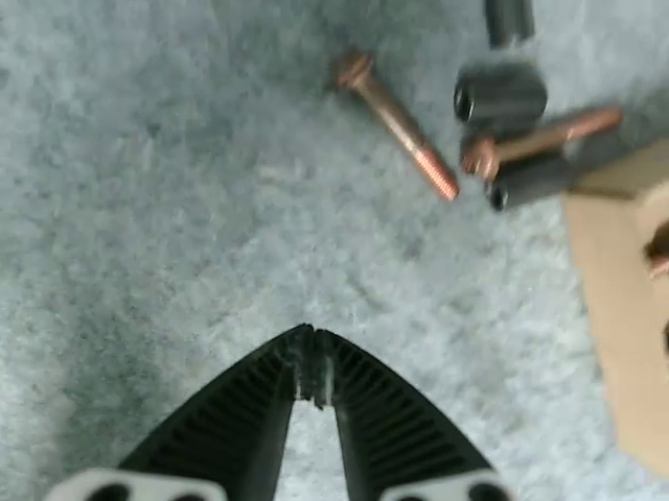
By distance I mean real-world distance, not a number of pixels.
| d(the point at (649, 365), the point at (629, 343)) | 12 millimeters |
| the point at (37, 30) camera distance | 172 millimeters |
| d(the point at (37, 30), the point at (188, 166)) | 71 millimeters |
| the point at (455, 333) depth value | 226 millimeters |
| sensor-to-point at (649, 365) distance | 204 millimeters |
